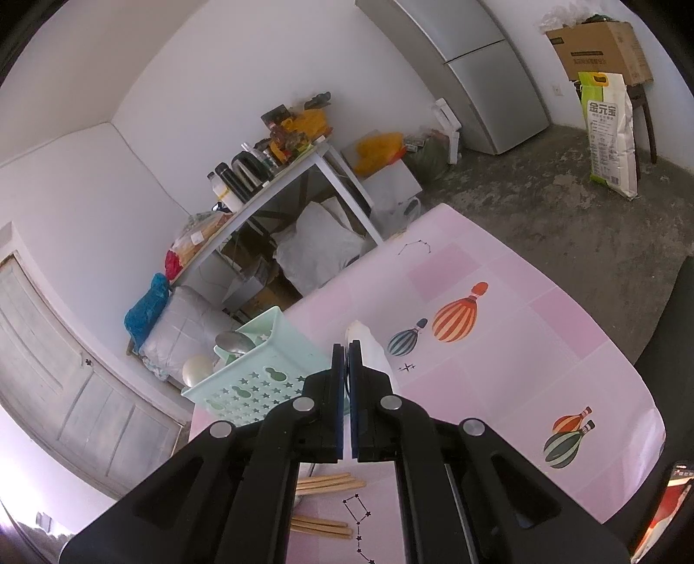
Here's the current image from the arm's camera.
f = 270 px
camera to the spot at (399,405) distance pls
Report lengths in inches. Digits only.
3.0
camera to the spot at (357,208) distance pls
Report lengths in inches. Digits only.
41.3
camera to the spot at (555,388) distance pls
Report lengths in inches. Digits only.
6.4
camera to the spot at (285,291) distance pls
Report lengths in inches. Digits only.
63.7
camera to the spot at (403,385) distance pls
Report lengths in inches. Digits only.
11.1
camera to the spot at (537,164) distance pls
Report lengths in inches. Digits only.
45.5
